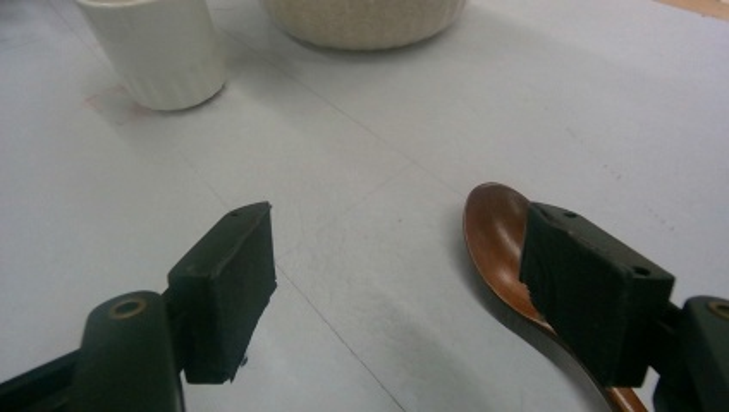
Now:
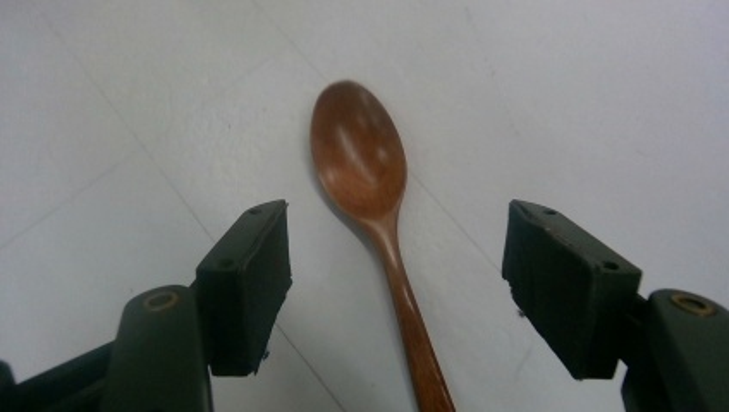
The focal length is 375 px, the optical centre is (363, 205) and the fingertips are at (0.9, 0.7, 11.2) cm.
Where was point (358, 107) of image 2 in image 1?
[511, 202]
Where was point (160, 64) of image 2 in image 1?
[288, 185]
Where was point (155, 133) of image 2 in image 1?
[286, 247]
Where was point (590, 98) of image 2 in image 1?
out of view
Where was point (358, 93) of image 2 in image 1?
[507, 192]
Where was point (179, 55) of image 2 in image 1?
[307, 177]
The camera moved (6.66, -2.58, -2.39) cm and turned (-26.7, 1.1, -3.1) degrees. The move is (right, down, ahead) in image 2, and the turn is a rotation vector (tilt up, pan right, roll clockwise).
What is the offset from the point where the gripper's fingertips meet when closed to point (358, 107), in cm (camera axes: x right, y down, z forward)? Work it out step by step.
Same point in image 1: (511, 202)
Lens distortion: small
Corrected for the turn = (511, 202) rotated by (26.7, -1.1, 3.1) degrees = (524, 23)
Parallax in x = 524 − 358 = 166 px
Pixels from centre = 524 − 363 = 161 px
Depth = (focal length × move right − pixels from centre × move ahead) / parallax = (375 × 6.66 − 161 × (-2.39)) / 166 = (2497.5 − (-384.79)) / 166 = 2882.29 / 166 = 17.4 cm
Right of the camera = (x − centre x) × depth / focal length = (358 − 363) × 17.4 / 375 = -0.2 cm
Down from the camera = (y − centre y) × depth / focal length = (107 − 205) × 17.4 / 375 = -4.5 cm
From the fingertips = (right, down, depth) − fingertips = (-0.2, -4.5, 17.4) − (0.9, 0.7, 11.2) = (-1.1, -5.2, 6.2) cm
If I closed now, would that point be between the fingertips? no
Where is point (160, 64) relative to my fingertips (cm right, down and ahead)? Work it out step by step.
Same point in image 1: (288, 185)
Lens distortion: small
Corrected for the turn = (288, 185) rotated by (26.7, -1.1, 3.1) degrees = (275, -15)
Parallax in x = 275 − 160 = 115 px
Pixels from centre = 275 − 363 = -88 px
Depth = (focal length × move right − pixels from centre × move ahead) / parallax = (375 × 6.66 − (-88) × (-2.39)) / 115 = (2497.5 − 210.32) / 115 = 2287.18 / 115 = 19.9 cm
Right of the camera ≈ -10.9 cm
Down from the camera ≈ -7.6 cm
From the fingertips = (right, down, depth) − fingertips = (-10.9, -7.6, 19.9) − (0.9, 0.7, 11.2) = (-11.8, -8.3, 8.7) cm
If I closed now, would that point be between the fingertips? no
